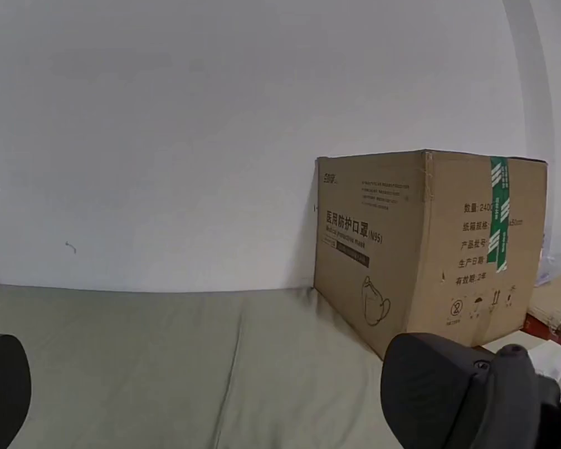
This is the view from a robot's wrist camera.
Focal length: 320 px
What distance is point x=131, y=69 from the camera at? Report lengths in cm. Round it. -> Approximately 94 cm
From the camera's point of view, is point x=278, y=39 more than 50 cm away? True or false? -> True
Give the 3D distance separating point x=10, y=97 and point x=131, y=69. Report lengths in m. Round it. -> Approximately 0.50 m
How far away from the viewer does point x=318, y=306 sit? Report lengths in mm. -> Approximately 1066 mm
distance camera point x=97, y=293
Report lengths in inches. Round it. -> Approximately 39 in
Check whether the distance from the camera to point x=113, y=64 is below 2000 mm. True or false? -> True
